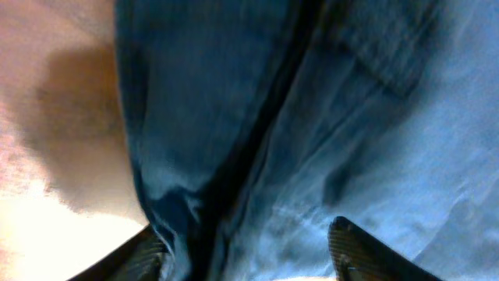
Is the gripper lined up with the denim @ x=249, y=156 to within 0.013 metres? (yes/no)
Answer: No.
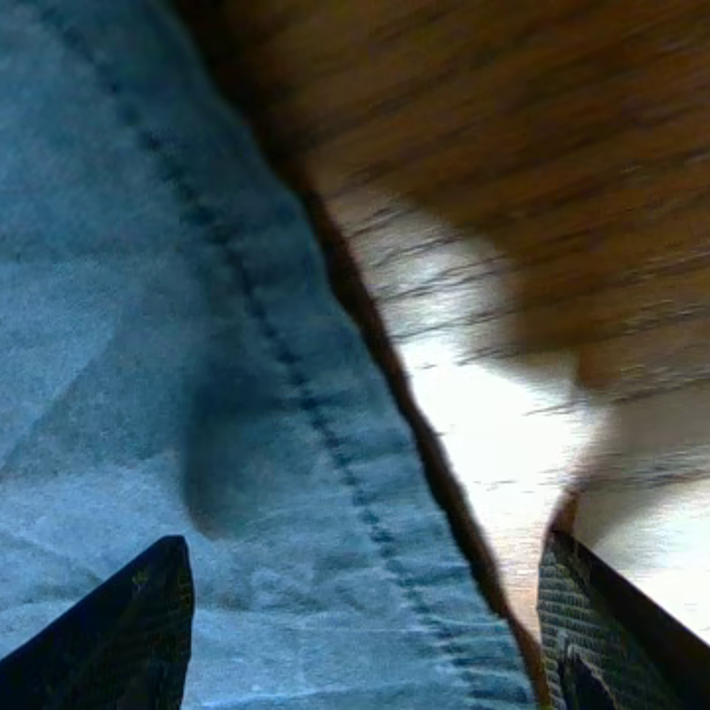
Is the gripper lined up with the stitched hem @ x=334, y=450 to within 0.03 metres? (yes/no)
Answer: Yes.
